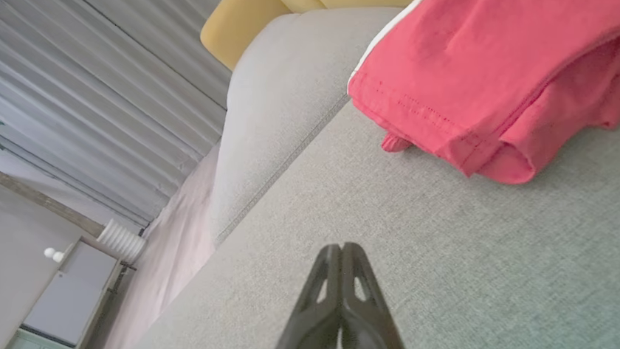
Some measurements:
- the point at (372, 101) depth estimate: 0.8 ft.
- farther target (the point at (63, 117), the point at (278, 68)): The point at (63, 117).
- distance the point at (278, 68) to the point at (107, 270): 8.5 ft.
- viewer distance to the point at (74, 276): 8.5 ft.
- which nearer the point at (107, 270) or the point at (111, 100): The point at (107, 270).
- measured depth of the point at (167, 164): 12.9 ft.
